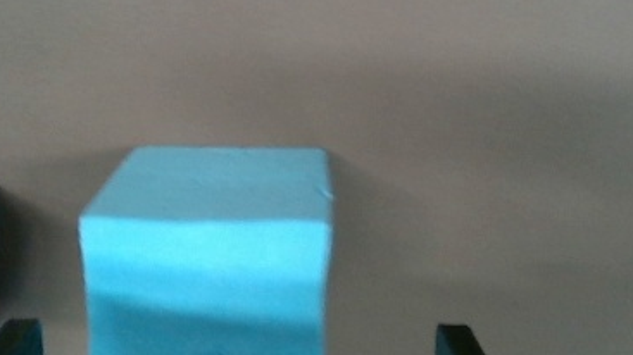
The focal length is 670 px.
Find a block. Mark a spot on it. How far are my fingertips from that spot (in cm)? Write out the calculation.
Where the fingertips would meet: pixel (245, 338), depth ≈ 16.4 cm
Block: pixel (207, 281), depth ≈ 16.5 cm
Ahead = object depth − fingertip depth = 16.5 − 16.4 = 0.1 cm
Right of the fingertips ≈ -0.9 cm
Down from the fingertips ≈ -1.4 cm
Total distance = √(ahead² + right² + down²) = √(0.1² + (-0.9)² + (-1.4)²) = 1.7 cm
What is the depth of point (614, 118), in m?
0.215
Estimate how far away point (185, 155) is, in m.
0.210
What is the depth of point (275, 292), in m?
0.165
